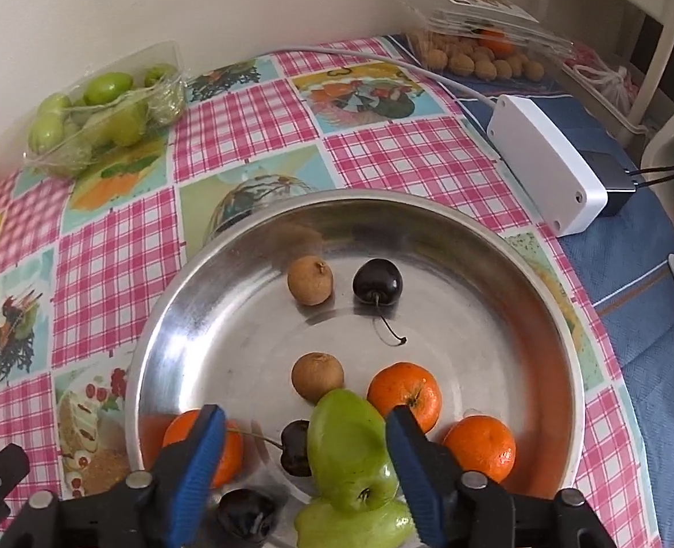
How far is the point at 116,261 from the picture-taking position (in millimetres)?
230

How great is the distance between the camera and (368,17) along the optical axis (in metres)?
0.36

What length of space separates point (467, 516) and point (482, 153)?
0.27m

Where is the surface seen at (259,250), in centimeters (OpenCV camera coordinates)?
(-4.5, -1.4, 20.2)

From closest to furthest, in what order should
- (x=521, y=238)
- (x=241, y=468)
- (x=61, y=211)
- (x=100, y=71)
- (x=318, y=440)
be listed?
(x=318, y=440), (x=241, y=468), (x=521, y=238), (x=61, y=211), (x=100, y=71)

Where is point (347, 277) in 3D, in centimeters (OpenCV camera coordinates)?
(0.6, 0.2, 21.1)

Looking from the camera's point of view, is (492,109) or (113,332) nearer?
(113,332)

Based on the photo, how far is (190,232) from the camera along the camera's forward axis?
9.32 inches

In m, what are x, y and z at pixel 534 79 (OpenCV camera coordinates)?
(0.240, -0.239, 0.328)

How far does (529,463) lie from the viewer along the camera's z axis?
5.72 inches

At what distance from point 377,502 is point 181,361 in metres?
0.13

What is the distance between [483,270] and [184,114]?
1.054ft

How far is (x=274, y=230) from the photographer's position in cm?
20.0

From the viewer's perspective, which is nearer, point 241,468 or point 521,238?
point 241,468

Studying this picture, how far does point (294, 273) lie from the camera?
0.628 feet

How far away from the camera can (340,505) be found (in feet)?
0.37

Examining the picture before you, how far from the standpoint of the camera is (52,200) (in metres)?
0.28

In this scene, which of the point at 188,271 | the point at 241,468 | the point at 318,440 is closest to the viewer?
the point at 318,440

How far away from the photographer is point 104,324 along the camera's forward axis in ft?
0.68

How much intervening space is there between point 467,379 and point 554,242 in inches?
4.98

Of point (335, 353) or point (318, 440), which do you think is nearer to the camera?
point (318, 440)

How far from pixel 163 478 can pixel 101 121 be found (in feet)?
1.05

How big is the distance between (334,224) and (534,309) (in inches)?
4.90
